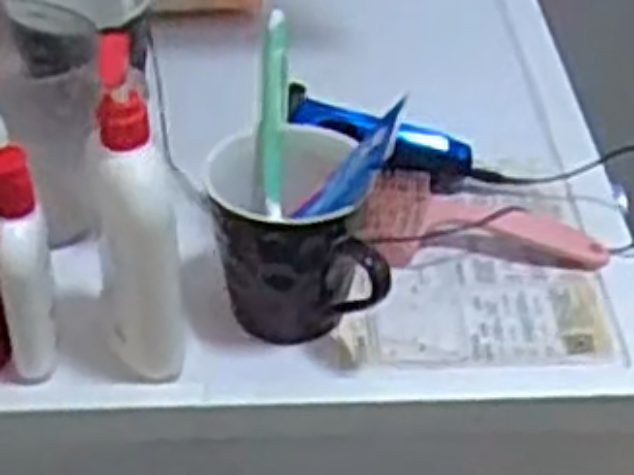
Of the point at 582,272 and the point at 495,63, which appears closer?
the point at 582,272

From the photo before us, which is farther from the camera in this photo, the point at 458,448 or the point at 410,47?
the point at 410,47

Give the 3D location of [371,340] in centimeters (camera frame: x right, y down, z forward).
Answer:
(3.2, 6.1, 74.6)

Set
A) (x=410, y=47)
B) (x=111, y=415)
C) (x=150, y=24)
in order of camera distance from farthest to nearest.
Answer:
(x=410, y=47) → (x=150, y=24) → (x=111, y=415)

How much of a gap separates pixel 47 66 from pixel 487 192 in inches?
12.24

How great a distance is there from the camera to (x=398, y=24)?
1.103 metres

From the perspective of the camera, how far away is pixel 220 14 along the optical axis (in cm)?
103.8

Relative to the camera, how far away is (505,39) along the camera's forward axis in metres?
1.145

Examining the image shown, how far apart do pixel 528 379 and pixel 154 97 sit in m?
0.341

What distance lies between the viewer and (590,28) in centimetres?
141.8

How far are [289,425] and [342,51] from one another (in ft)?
1.484

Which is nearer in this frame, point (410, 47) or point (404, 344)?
point (404, 344)

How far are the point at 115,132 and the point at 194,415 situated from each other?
174mm

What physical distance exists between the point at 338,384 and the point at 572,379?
0.140 metres

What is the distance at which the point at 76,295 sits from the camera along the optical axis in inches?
31.05

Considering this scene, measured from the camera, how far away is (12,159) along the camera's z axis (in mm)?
656

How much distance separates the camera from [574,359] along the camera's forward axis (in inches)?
29.57

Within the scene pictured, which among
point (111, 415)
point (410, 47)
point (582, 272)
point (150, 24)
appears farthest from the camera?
point (410, 47)

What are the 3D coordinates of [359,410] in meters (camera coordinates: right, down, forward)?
(0.025, 0.100, 0.719)

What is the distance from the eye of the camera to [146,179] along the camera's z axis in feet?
2.148

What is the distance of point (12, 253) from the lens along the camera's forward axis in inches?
26.73

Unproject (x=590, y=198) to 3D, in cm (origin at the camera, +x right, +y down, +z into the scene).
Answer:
(19.1, -2.7, 87.5)

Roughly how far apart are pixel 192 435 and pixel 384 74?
0.486 meters
